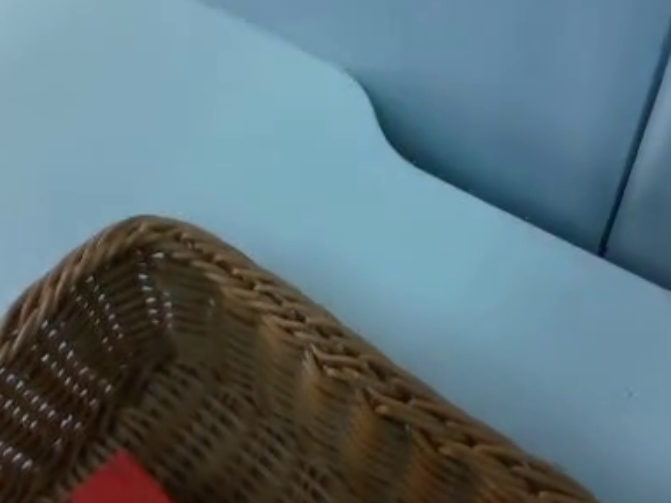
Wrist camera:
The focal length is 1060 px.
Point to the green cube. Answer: I can't spot any green cube.
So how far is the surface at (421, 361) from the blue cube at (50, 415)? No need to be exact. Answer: I don't see any blue cube in this image.
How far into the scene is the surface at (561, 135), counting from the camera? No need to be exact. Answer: approx. 453 millimeters
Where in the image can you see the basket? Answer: (268, 323)
